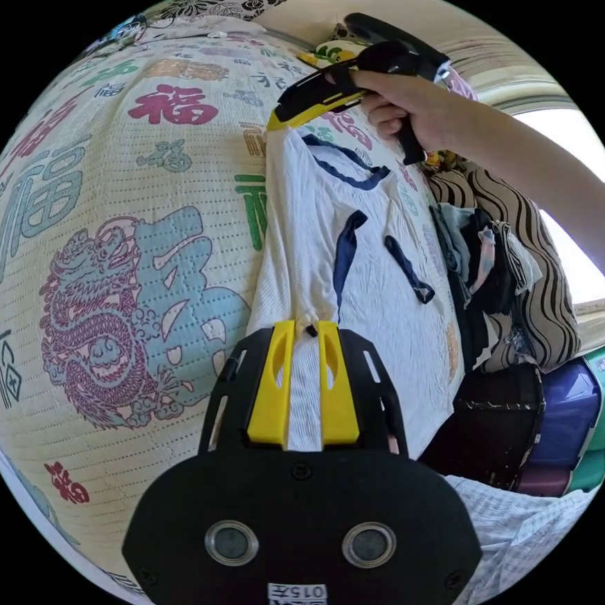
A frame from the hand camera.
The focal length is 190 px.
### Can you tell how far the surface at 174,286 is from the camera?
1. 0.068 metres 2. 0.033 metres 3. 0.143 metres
3

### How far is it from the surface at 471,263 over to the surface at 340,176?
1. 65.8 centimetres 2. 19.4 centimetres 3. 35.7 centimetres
1

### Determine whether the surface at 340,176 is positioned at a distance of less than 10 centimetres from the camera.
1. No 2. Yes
1

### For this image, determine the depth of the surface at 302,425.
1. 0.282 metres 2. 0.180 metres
2

